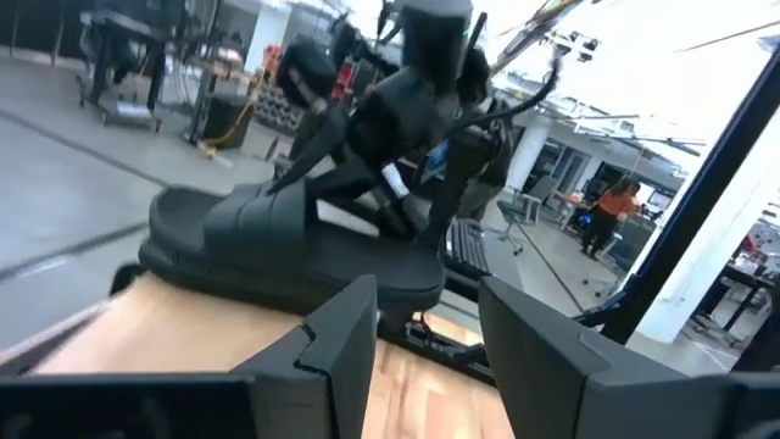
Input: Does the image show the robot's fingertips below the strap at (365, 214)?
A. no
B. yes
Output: B
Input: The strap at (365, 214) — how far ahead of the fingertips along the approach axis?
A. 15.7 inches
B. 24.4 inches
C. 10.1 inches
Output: C
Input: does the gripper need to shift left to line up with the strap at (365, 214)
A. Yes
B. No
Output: A
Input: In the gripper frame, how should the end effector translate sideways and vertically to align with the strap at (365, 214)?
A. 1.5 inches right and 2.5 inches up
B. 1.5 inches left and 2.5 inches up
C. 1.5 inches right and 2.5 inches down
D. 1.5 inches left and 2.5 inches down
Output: D
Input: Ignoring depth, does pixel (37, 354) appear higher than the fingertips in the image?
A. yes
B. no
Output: B
